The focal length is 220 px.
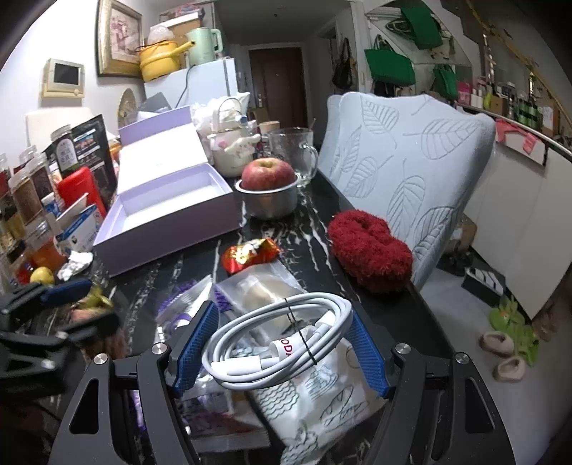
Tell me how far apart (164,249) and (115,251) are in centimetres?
7.4

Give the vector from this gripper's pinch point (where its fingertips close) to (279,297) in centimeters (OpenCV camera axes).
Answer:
(-0.2, 0.4, 3.4)

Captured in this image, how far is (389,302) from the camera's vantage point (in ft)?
0.624

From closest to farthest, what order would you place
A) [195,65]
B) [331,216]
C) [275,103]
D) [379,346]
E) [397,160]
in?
[379,346]
[331,216]
[397,160]
[195,65]
[275,103]

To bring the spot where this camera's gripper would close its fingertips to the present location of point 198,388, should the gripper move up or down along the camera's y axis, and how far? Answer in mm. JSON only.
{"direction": "down", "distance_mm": 46}

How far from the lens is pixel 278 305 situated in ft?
0.377

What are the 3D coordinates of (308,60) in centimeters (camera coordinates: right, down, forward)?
(45.8, -307.0, 273.3)

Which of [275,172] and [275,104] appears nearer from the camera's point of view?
[275,172]

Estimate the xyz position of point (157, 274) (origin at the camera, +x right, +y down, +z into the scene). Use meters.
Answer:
(-0.160, 0.039, 0.252)

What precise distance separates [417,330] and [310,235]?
6.94 inches

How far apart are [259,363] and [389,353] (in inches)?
2.03

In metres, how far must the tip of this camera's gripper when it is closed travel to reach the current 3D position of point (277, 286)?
0.047

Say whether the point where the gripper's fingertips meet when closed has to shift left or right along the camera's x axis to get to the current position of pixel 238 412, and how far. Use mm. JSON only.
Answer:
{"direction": "left", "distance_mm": 24}

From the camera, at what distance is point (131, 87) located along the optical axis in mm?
758

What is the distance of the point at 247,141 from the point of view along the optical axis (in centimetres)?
45.0

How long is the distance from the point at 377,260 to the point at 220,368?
0.154 meters

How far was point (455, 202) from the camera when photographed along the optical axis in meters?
0.241

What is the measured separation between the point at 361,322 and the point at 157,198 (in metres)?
0.476

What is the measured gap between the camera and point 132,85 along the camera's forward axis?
2.479 ft

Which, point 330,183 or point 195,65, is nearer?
point 330,183

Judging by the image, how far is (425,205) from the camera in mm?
295

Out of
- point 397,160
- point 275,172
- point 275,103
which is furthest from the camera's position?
point 275,103

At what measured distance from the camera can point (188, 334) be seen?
0.270 ft

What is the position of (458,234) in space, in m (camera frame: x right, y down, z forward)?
(1.135, -0.064, 1.080)

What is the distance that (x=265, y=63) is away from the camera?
279.1 centimetres

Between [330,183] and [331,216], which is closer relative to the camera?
[331,216]

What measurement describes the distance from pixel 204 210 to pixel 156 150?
0.337 meters
